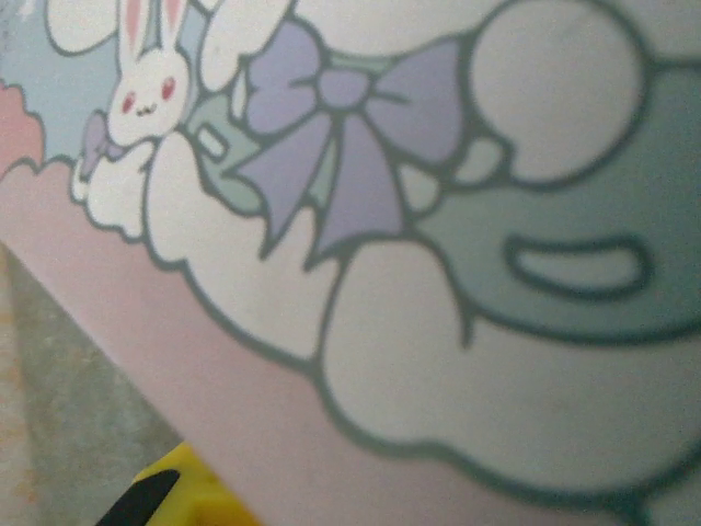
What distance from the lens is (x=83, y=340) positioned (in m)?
0.332

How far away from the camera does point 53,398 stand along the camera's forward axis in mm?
391

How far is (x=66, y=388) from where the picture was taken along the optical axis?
367mm

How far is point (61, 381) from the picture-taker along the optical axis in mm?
372

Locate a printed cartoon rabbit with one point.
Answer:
(136, 103)

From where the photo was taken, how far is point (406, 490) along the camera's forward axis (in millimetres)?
33

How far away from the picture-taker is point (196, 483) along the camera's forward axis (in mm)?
60

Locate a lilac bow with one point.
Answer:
(340, 143)

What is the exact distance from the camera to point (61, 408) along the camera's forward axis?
37.8 centimetres

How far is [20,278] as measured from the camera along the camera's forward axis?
1.395 ft

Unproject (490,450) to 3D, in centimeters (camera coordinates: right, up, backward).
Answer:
(1.0, -1.4, -3.2)

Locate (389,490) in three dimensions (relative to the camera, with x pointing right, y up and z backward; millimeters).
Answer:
(3, -18, -34)
